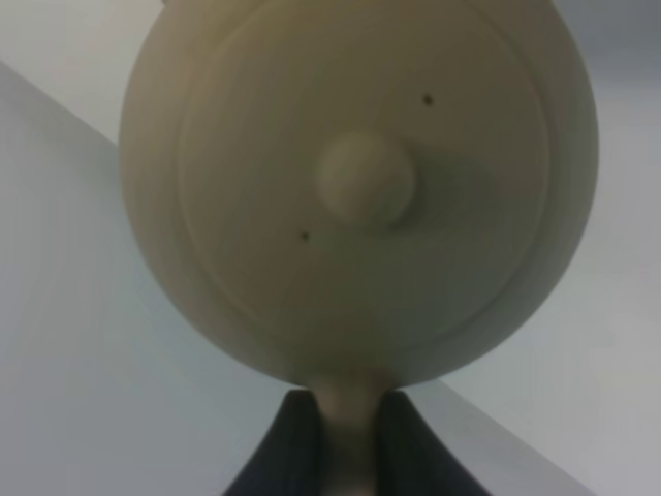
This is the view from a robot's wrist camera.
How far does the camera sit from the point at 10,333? 34.9 cm
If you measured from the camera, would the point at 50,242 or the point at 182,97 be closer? the point at 182,97
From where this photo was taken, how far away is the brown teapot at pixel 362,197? 9.6 cm
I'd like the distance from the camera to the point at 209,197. 10.0 cm
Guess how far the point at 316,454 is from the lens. 9.8 cm
